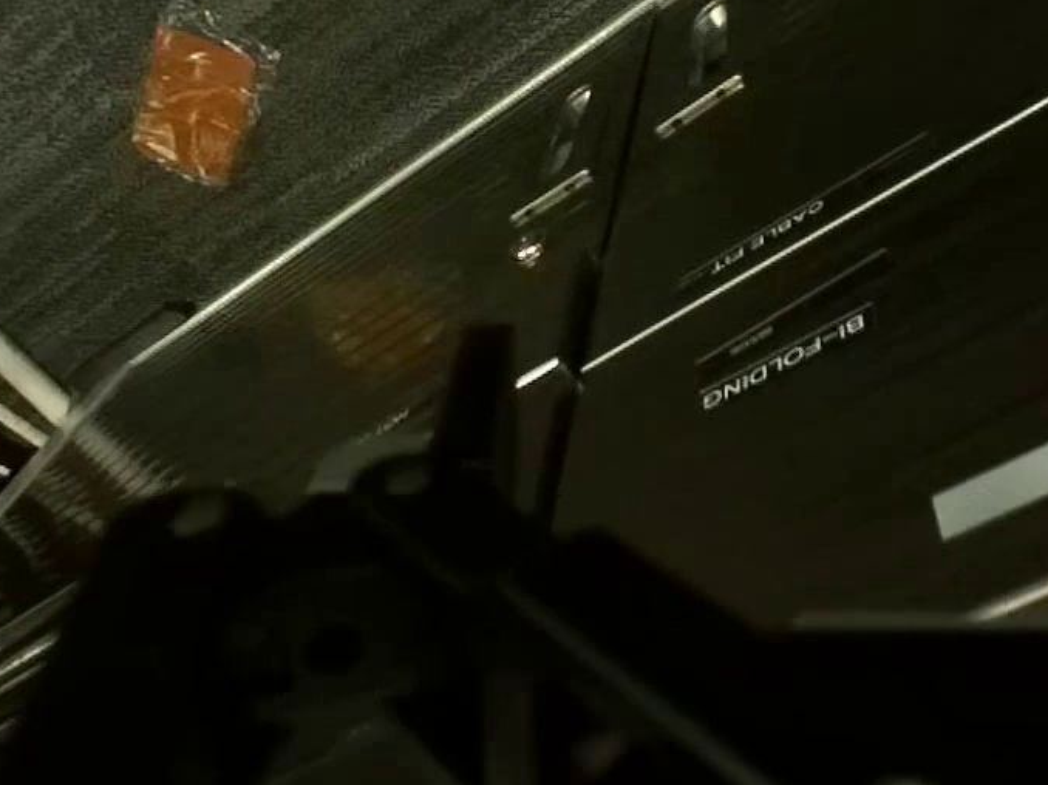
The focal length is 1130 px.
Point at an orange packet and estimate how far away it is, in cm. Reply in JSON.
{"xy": [200, 101], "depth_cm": 112.9}
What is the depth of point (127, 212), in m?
1.193
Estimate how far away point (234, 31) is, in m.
1.092
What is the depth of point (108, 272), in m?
1.229
